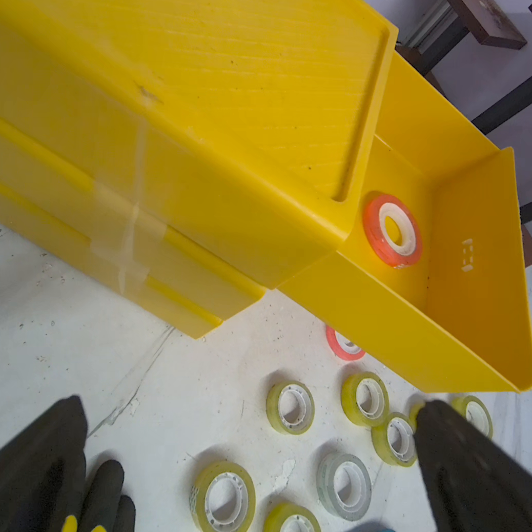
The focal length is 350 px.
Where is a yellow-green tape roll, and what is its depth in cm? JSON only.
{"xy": [223, 493], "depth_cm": 28.1}
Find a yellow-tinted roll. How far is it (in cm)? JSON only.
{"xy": [397, 453], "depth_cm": 35.0}
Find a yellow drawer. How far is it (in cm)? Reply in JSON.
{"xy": [131, 239], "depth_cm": 20.8}
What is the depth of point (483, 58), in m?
0.662
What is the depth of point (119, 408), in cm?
27.6
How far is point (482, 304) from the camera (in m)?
0.218
